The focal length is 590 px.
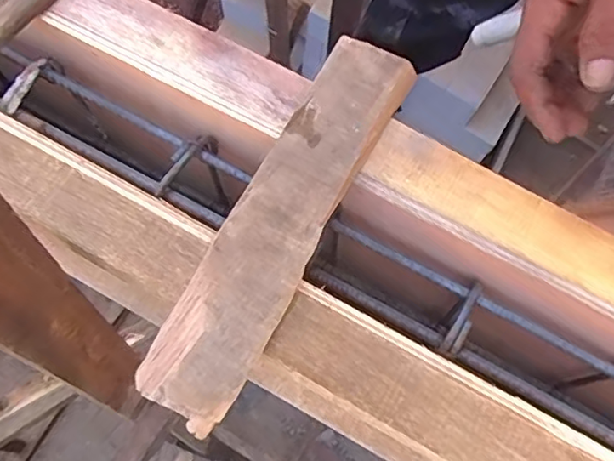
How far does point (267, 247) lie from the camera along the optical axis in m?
0.461

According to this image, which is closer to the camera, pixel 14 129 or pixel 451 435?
pixel 451 435

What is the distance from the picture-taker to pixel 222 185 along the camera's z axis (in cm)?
68.3

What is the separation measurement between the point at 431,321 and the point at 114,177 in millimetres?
390

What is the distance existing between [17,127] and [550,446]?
50.3 centimetres

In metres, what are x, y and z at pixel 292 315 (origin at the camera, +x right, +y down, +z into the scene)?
(-0.012, 0.067, 0.462)

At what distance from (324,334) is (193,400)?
10.9cm

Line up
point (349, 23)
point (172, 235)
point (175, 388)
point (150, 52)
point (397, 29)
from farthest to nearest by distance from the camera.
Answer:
point (349, 23)
point (397, 29)
point (150, 52)
point (172, 235)
point (175, 388)

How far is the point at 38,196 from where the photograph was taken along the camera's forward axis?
48.7 centimetres

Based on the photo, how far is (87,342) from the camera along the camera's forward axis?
20.55 inches

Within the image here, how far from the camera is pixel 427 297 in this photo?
0.650 metres

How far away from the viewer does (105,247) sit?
47.7cm

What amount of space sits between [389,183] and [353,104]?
7.5 centimetres

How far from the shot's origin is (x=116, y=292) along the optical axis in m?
0.840

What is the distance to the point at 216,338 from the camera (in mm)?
435

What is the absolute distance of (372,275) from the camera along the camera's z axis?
0.675 meters

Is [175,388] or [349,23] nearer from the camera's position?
[175,388]

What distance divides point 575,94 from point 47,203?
406 mm

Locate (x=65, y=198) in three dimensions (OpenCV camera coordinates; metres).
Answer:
(-0.200, -0.026, 0.488)

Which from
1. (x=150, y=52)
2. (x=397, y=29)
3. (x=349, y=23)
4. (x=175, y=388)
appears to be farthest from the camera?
(x=349, y=23)

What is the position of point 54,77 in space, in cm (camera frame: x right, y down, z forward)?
(-25.1, -15.2, 58.4)

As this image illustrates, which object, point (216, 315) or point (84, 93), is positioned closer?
point (216, 315)

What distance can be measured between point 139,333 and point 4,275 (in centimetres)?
144.2
